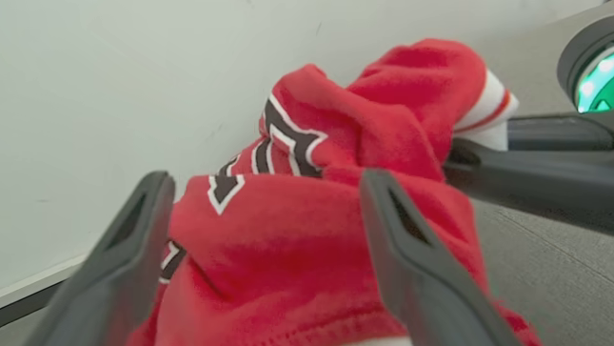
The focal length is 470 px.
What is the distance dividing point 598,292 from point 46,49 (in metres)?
0.645

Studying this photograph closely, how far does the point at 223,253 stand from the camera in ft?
0.394

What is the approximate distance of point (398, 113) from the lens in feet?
0.399

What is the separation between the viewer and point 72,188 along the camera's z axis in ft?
2.183

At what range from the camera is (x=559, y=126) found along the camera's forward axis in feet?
0.487

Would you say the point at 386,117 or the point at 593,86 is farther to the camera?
the point at 593,86

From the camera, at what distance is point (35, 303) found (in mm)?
707

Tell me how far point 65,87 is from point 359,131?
57.8cm

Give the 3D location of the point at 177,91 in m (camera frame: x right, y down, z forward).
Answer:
(-0.201, -0.126, 0.701)

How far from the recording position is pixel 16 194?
614mm

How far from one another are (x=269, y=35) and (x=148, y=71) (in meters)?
0.217

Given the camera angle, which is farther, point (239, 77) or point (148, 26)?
point (239, 77)

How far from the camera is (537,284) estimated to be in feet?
1.508

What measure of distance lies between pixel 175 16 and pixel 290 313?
61.0 centimetres

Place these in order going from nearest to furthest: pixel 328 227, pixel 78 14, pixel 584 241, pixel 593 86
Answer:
pixel 328 227 < pixel 593 86 < pixel 584 241 < pixel 78 14

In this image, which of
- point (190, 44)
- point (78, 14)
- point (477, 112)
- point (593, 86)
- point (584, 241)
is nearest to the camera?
point (477, 112)

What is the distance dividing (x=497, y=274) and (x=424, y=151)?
1.328ft

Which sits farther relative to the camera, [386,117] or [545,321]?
[545,321]

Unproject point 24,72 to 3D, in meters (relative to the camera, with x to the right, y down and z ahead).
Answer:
(-0.355, -0.126, 0.542)

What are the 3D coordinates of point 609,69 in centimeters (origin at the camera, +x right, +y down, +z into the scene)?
(11.6, -4.0, 18.8)

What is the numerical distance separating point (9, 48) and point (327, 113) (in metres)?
0.550

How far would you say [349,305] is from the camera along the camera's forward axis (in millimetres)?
114

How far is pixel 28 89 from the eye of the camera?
55.5 centimetres
